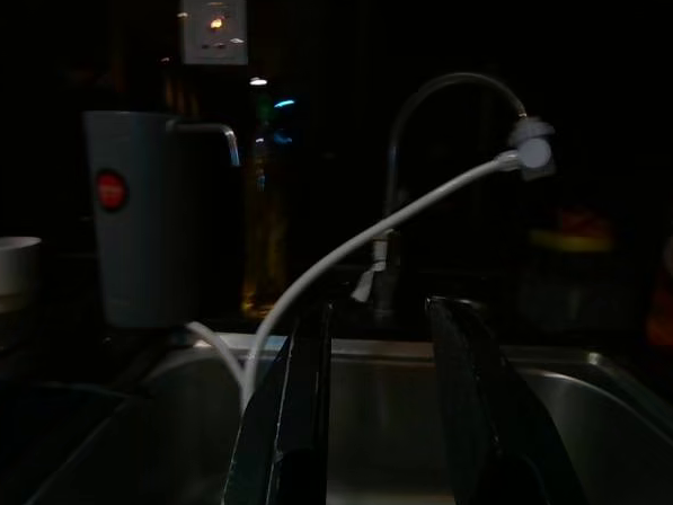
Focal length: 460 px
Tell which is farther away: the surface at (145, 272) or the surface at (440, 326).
Of the pair the surface at (145, 272) and the surface at (440, 326), the one farther out is the surface at (145, 272).
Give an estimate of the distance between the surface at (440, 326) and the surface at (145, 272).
distance from the surface at (440, 326) to the surface at (145, 272) is roughly 47.4 cm
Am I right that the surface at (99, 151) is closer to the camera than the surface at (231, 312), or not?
Yes.
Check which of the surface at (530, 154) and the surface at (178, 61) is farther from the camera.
Given the surface at (530, 154) and the surface at (178, 61), the farther one from the lens is the surface at (178, 61).
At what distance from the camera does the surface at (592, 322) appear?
The surface at (592, 322) sits 55.3 cm from the camera.
